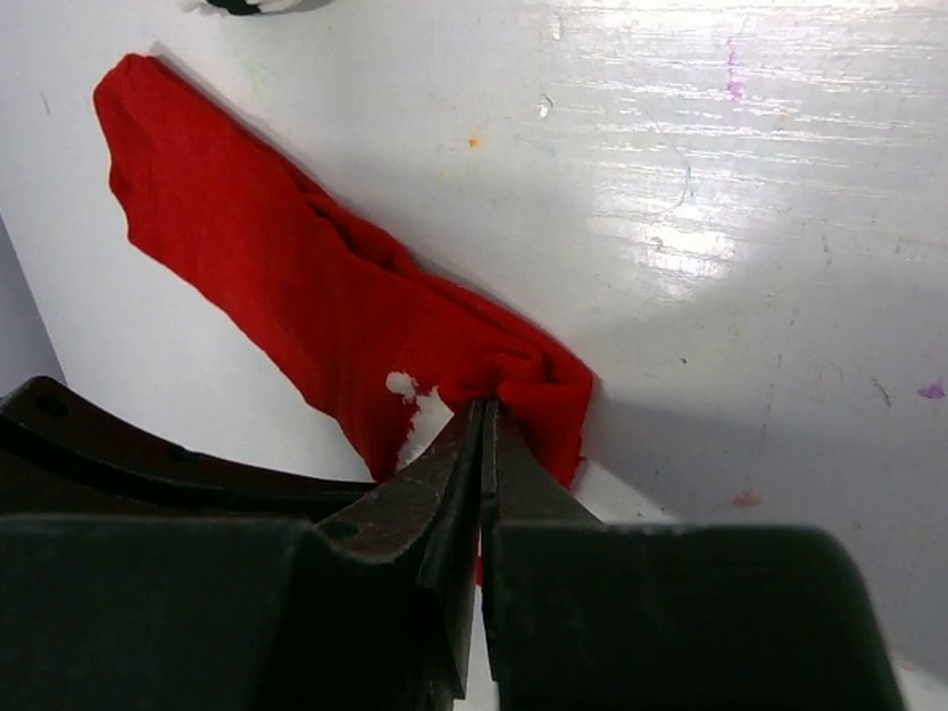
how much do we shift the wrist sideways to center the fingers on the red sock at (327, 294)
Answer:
The off-center distance of the red sock at (327, 294) from the gripper centerline is 46 millimetres left.
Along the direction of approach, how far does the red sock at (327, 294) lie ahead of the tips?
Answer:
The forward offset of the red sock at (327, 294) from the gripper's fingertips along the approach axis is 41 millimetres.
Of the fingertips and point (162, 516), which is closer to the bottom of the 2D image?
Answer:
Point (162, 516) is nearer the bottom of the 2D image than the fingertips.
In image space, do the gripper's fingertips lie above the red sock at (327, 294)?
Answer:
No.
